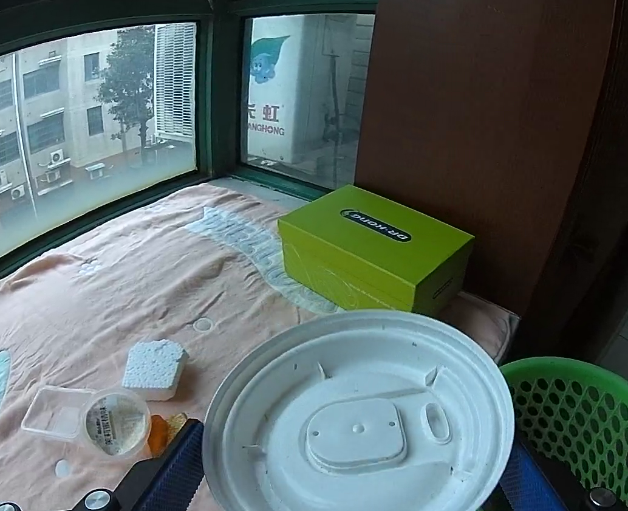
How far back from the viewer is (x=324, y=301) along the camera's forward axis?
474 millimetres

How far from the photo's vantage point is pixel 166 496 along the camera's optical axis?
0.076 metres

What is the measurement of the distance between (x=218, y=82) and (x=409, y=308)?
696 millimetres

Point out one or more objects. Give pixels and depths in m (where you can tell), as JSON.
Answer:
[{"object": "round white plastic lid", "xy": [358, 439], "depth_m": 0.098}, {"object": "round label", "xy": [115, 424], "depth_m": 0.266}, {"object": "green mesh basket", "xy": [586, 424]}, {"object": "pink blanket", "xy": [94, 308], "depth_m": 0.447}, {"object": "white foam block", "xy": [155, 369], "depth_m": 0.332}, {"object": "lime-green box", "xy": [376, 257], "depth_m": 0.397}]

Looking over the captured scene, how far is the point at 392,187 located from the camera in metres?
0.519

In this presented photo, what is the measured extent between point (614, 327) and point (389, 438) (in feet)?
2.399

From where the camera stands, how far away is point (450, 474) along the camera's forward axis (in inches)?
3.36

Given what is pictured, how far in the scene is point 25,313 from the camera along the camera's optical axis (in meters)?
0.434

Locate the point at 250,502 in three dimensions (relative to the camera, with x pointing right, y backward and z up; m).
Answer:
(-0.020, -0.088, -0.068)

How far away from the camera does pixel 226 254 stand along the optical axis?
562 millimetres

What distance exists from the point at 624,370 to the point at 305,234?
686 mm

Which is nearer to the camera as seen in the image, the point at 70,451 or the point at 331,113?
the point at 70,451

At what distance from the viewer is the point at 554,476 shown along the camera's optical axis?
0.065m

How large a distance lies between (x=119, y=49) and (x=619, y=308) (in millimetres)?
1122

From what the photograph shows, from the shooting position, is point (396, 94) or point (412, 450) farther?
point (396, 94)

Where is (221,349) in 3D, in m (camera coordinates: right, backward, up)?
(-0.103, -0.394, -0.100)

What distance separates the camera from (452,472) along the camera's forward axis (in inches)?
3.37

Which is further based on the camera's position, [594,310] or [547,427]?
[594,310]
